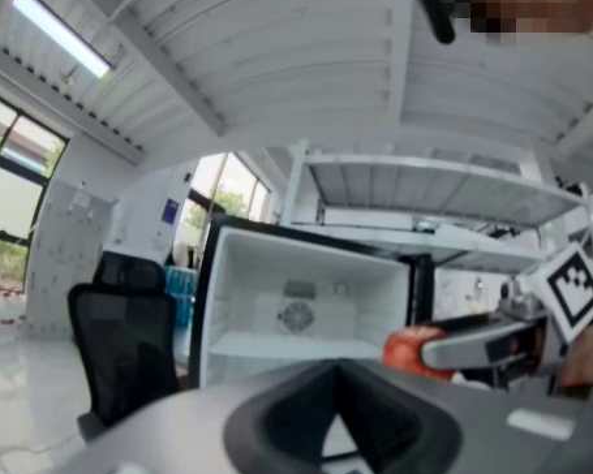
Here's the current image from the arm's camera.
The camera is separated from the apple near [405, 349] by 0.14 meters.
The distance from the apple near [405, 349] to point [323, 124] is 2.15 meters.
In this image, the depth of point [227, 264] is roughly 0.36 meters.
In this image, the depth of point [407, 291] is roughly 0.36 meters.
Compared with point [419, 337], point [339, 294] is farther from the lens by 0.39 meters.
